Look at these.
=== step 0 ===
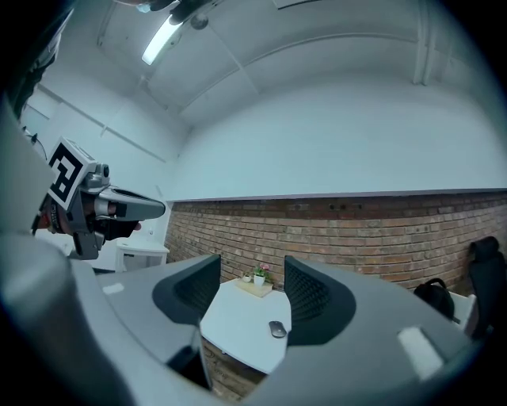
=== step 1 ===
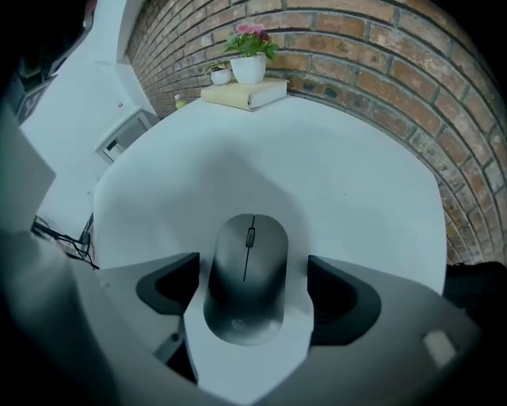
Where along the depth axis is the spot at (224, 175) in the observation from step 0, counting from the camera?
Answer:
Along the camera's viewing axis, the spot at (224, 175) in the observation from step 0 is 1.19 meters out.
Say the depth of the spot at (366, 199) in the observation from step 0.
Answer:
The distance between the lens and the spot at (366, 199) in the observation from step 0 is 0.64 meters.
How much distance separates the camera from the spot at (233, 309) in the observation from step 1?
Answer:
Along the camera's viewing axis, the spot at (233, 309) in the observation from step 1 is 0.08 meters out.
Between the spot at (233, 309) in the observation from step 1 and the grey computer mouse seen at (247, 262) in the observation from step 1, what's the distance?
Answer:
A string stretched from the spot at (233, 309) in the observation from step 1 to the grey computer mouse seen at (247, 262) in the observation from step 1 would measure 0.04 meters.
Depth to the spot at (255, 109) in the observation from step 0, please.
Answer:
The spot at (255, 109) in the observation from step 0 is at a depth of 1.30 meters.
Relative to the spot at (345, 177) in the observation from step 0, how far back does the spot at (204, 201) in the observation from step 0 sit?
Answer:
The camera's distance to the spot at (204, 201) in the observation from step 0 is greater than its distance to the spot at (345, 177) in the observation from step 0 by 0.83 meters.
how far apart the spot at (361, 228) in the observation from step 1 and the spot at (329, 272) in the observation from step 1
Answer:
The direct distance between the spot at (361, 228) in the observation from step 1 and the spot at (329, 272) in the observation from step 1 works out to 0.08 meters.
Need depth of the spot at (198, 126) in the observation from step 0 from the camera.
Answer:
The z-distance from the camera to the spot at (198, 126) in the observation from step 0 is 2.14 meters.
